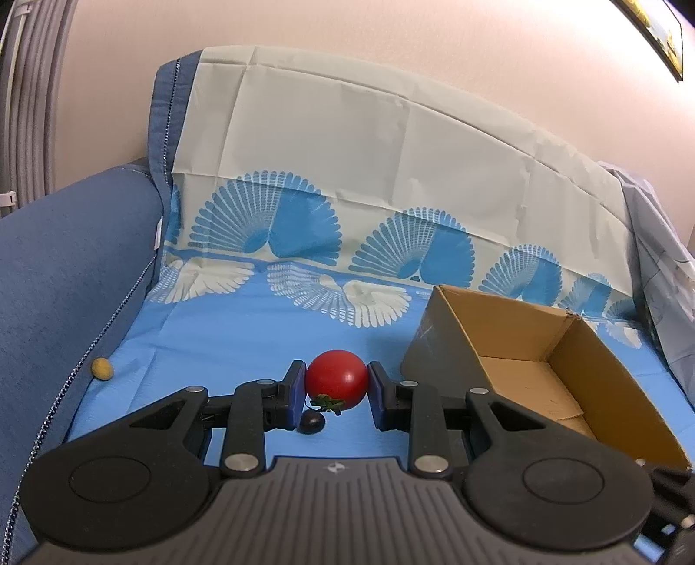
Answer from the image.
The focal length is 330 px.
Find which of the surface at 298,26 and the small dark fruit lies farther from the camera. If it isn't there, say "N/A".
the surface at 298,26
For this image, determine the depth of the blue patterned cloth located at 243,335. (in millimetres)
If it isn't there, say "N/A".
425 millimeters
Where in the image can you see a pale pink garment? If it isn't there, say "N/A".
N/A
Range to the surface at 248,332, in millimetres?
432 millimeters
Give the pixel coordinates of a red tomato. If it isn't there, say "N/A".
337,379
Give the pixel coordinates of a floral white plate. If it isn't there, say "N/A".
N/A
